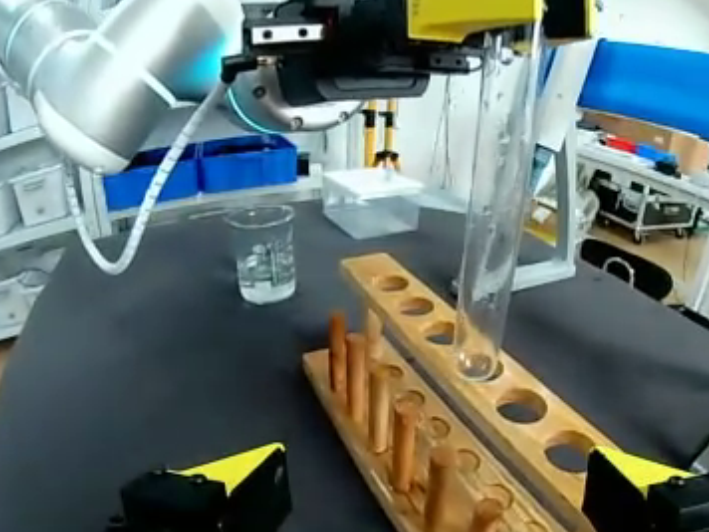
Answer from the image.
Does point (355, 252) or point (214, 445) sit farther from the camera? Point (355, 252).
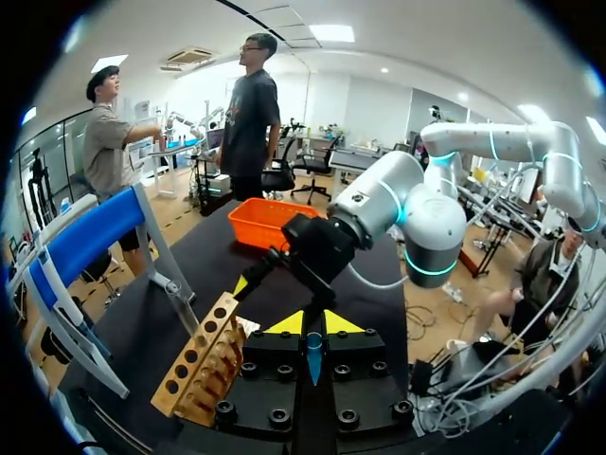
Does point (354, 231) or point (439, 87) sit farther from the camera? Point (439, 87).
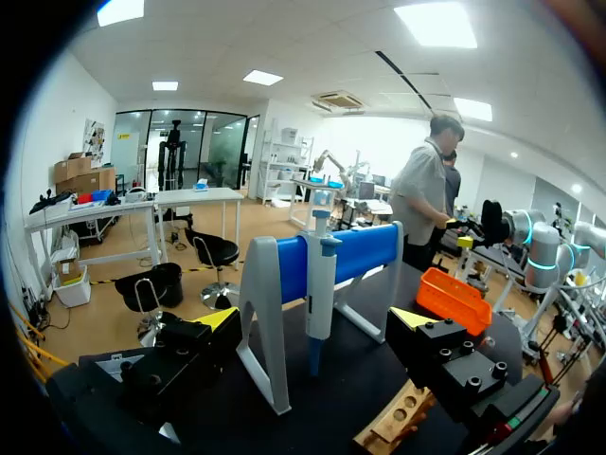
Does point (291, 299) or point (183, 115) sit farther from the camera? Point (183, 115).
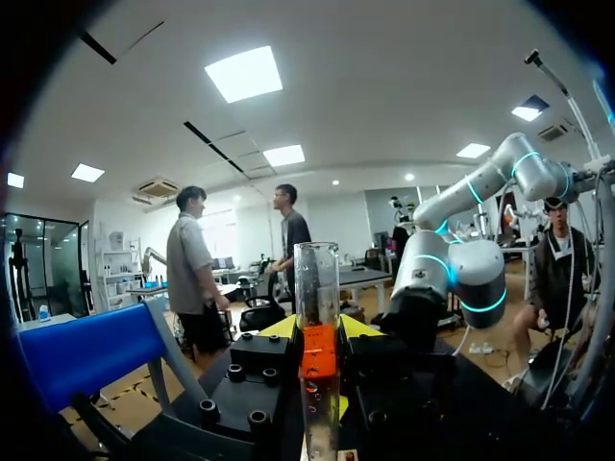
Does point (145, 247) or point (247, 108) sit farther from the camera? Point (145, 247).
